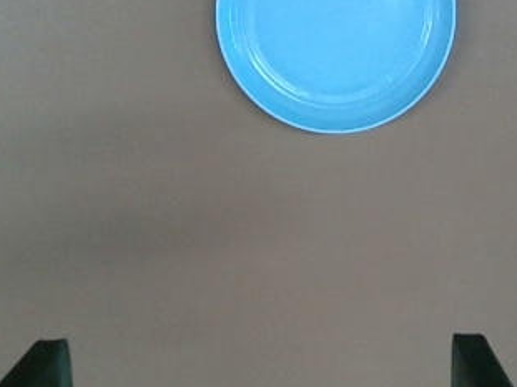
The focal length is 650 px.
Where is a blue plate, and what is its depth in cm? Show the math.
Location: (334, 12)
Opposite edges: (215, 13), (456, 13)
Size in the image = 456 - 215 = 241 px
True size ≈ 19.9 cm
Depth = focal length · true size / size in the image = 650 · 19.9 / 241 = 53.7 cm
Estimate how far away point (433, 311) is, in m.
0.604
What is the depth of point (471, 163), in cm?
57.6
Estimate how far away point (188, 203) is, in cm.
58.7
